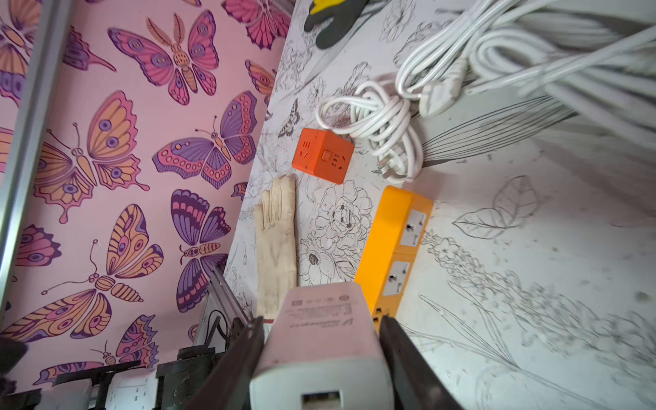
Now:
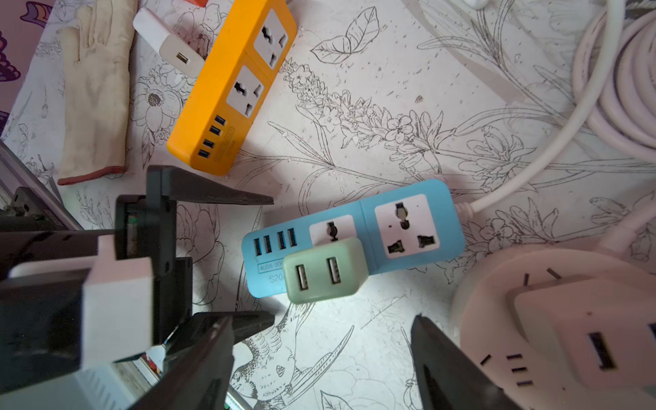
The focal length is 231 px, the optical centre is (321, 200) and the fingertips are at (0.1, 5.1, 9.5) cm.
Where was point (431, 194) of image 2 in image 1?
out of view
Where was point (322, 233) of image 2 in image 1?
out of view
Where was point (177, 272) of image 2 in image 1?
out of view
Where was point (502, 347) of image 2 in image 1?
out of view
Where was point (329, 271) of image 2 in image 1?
out of view
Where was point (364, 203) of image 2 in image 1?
out of view
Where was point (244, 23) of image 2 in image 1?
[391, 228]
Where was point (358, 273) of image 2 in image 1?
out of view
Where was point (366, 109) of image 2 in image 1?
[548, 300]
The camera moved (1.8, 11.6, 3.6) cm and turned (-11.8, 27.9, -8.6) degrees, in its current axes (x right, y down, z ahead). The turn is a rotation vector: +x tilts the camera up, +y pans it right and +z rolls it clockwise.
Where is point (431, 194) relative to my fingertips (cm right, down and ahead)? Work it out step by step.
Same point in image 1: out of view, so can't triangulate
Estimated depth ≈ 14.9 cm
Right of the camera = (x - centre x) · depth / focal length = (431 - 321) · 14.9 / 231 = 7.1 cm
Down from the camera = (y - centre y) · depth / focal length = (194 - 200) · 14.9 / 231 = -0.4 cm
Offset = (right, down, depth) - fingertips = (7.1, -0.4, 14.9) - (0.1, 5.1, 9.5) = (7.0, -5.5, 5.4) cm
Between the fingers? no
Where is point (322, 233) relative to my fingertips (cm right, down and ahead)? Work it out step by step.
Same point in image 1: out of view, so can't triangulate
Estimated depth ≈ 17.1 cm
Right of the camera ≈ 0.0 cm
Down from the camera ≈ 2.3 cm
Offset = (right, down, depth) - fingertips = (0.0, 2.3, 17.1) - (0.1, 5.1, 9.5) = (-0.1, -2.8, 7.6) cm
Between the fingers? no
